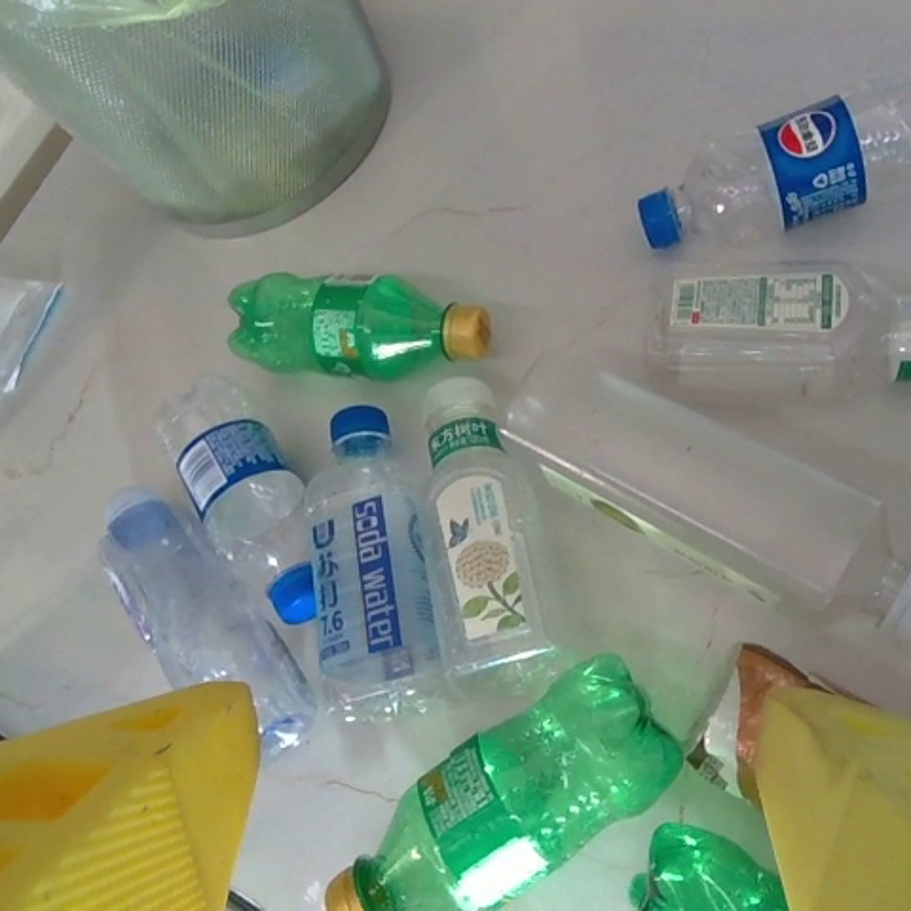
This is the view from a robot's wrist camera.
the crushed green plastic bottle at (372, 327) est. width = 54 millimetres
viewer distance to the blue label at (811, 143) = 368 millimetres
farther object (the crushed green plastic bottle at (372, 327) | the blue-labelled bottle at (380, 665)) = the crushed green plastic bottle
